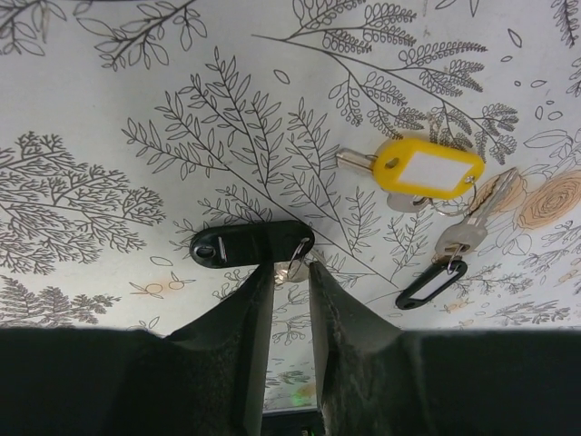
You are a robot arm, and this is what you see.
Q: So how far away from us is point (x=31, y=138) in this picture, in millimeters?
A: About 94 mm.
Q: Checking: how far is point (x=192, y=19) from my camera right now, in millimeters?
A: I'd say 84 mm.
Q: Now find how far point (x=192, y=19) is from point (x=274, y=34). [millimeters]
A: Just about 21 mm.
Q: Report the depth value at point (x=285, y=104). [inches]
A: 4.1 in.
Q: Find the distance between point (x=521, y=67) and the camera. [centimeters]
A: That's 11.7 cm.
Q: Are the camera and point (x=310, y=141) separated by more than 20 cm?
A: no
